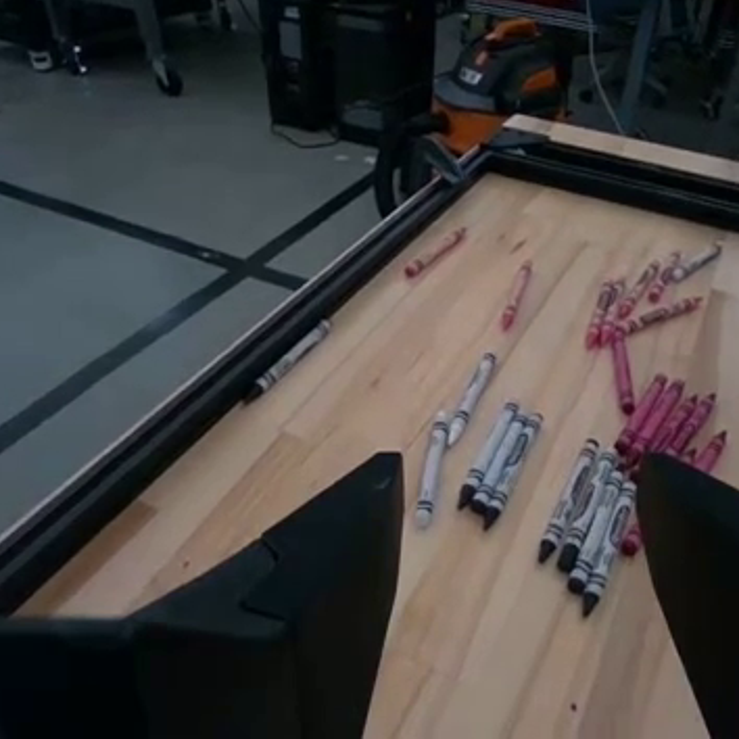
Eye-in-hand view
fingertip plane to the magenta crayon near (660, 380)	32 cm
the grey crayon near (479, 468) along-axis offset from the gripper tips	24 cm
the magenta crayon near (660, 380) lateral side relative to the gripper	right
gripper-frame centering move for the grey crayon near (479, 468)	1 cm to the left, 12 cm down
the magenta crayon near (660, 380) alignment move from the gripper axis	11 cm to the right, 10 cm down
